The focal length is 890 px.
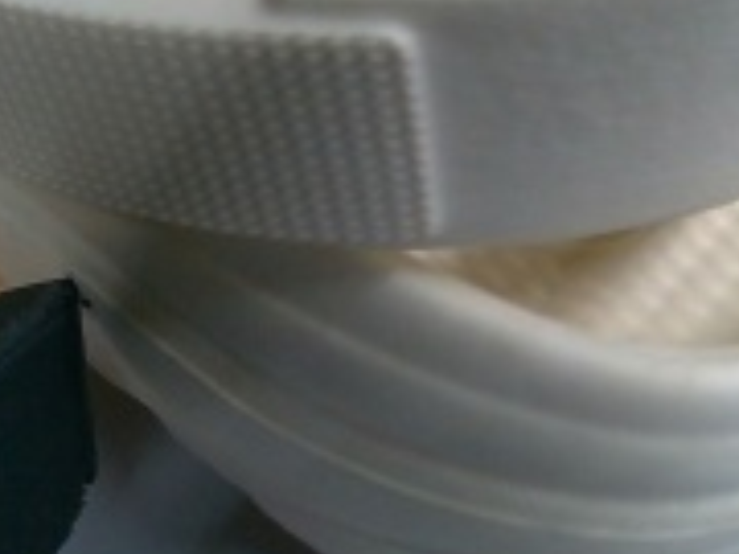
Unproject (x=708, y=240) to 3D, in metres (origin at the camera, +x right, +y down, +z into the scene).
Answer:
(0.037, -0.004, 0.094)

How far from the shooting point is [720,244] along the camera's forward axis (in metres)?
0.09

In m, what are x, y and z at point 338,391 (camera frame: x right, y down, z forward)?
(-0.002, 0.009, 0.070)

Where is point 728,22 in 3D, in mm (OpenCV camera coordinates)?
(21, -15, 50)

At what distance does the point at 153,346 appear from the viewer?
0.08 metres

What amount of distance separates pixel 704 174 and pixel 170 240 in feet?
0.13

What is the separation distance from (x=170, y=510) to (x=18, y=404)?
0.171 ft

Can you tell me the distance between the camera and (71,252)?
0.09 meters

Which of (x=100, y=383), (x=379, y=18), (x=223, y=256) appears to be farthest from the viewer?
(x=100, y=383)

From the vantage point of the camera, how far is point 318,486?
0.256ft

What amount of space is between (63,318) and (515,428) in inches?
1.68

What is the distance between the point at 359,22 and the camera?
49 millimetres

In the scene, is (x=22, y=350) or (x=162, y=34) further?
(x=22, y=350)

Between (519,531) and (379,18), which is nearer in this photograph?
(379,18)

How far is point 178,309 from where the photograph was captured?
2.99 inches

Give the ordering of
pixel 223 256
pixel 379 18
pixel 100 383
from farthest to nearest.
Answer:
pixel 100 383 > pixel 223 256 > pixel 379 18

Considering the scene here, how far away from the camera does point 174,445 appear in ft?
0.38

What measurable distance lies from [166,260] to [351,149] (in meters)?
0.03

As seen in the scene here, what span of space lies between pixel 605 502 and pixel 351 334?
0.078ft

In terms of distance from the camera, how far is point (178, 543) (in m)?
0.12

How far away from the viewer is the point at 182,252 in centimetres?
7.1

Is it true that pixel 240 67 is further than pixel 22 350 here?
No
